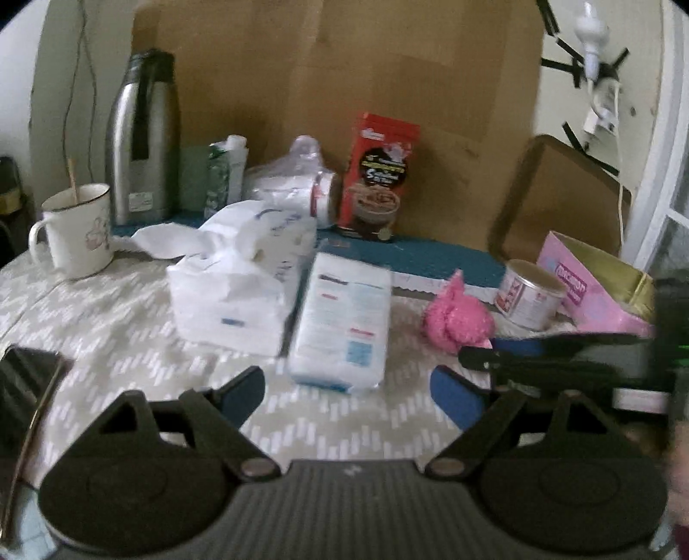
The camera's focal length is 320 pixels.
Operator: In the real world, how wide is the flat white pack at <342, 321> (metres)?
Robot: 0.059 metres.
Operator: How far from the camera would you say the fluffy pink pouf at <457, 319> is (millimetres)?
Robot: 246 millimetres.
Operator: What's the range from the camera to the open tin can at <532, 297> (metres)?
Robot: 0.307 metres.
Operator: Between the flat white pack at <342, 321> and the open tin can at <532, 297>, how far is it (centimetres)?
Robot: 22.5 centimetres.
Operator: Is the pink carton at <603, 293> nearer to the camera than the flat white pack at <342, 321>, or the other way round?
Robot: The flat white pack.
